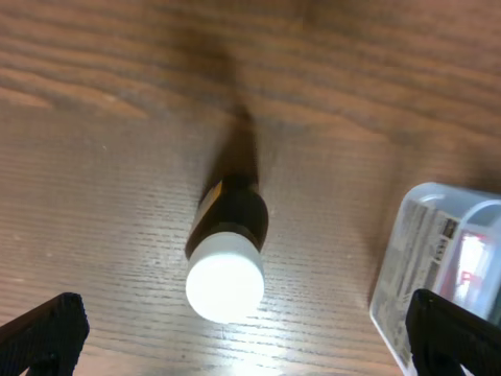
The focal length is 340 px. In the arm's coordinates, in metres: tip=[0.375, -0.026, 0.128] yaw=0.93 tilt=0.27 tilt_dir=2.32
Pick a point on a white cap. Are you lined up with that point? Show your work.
White cap: at (225, 275)
Spot straight below the gripper: (232, 269)
Gap right in the image ≈ -0.002 m
Gap up in the image ≈ -0.002 m
Image right, in the arm's axes = (cos(yaw), sin(yaw)) = (cos(0.93), sin(0.93)) = (0.598, 0.802)
Image up, in the arm's axes = (-sin(yaw), cos(yaw)) = (-0.802, 0.598)
Move = gap right · image right + gap up · image up = -0.002 · (0.598, 0.802) + (-0.002) · (-0.802, 0.598) = (0.000, -0.003) m
New position = tip + move = (0.375, -0.026) + (0.000, -0.003) = (0.375, -0.029) m
Distance to move = √(0.000² + (-0.003)²) = 0.003 m
Lined up (within 0.02 m)? 0.003 < 0.02, so yes
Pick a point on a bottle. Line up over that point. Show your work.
Bottle: at (228, 234)
Spot straight below the gripper: (232, 269)
Gap right in the image ≈ -0.001 m
Gap up in the image ≈ 0.008 m
Image right, in the arm's axes = (cos(yaw), sin(yaw)) = (cos(0.93), sin(0.93)) = (0.598, 0.802)
Image up, in the arm's axes = (-sin(yaw), cos(yaw)) = (-0.802, 0.598)
Move = gap right · image right + gap up · image up = -0.001 · (0.598, 0.802) + 0.008 · (-0.802, 0.598) = (-0.007, 0.004) m
New position = tip + move = (0.375, -0.026) + (-0.007, 0.004) = (0.368, -0.022) m
Distance to move = √((-0.007)² + 0.004²) = 0.008 m
Lined up to begin with (within 0.02 m)? 0.008 < 0.02, so yes
